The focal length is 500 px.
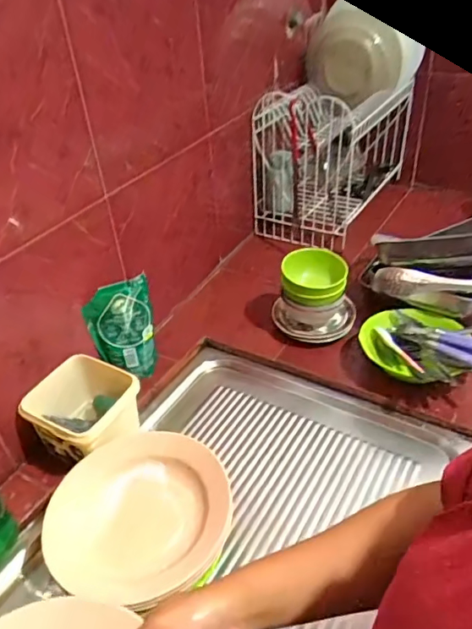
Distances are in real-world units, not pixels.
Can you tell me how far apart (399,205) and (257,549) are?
3.180ft

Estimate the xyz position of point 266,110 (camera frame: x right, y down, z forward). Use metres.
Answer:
(0.061, -0.418, 1.018)

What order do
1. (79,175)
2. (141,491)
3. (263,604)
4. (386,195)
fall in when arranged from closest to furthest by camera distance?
(263,604) < (141,491) < (79,175) < (386,195)

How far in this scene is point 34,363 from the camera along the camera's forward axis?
682 millimetres

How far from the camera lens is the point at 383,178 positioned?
1236mm

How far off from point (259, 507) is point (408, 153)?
95.9cm

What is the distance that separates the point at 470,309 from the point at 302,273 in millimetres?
280

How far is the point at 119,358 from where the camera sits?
807mm

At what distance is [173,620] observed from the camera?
38.9cm

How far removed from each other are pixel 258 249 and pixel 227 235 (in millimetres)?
134

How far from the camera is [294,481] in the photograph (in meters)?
0.723

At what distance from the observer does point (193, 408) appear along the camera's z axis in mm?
834

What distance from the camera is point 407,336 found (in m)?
0.806

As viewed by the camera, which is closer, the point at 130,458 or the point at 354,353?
the point at 130,458

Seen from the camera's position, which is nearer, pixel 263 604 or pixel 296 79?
pixel 263 604

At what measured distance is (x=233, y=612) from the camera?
397 millimetres

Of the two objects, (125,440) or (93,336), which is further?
(93,336)

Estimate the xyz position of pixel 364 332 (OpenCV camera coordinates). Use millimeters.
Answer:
(209, 30, 813)

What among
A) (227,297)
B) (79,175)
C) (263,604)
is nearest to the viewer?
(263,604)

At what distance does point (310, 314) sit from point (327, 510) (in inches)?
12.44

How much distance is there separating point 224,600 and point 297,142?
36.19 inches

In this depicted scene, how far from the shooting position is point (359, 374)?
0.807 m

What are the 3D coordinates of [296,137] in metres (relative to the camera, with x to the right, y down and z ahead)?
(0.130, -0.380, 1.068)
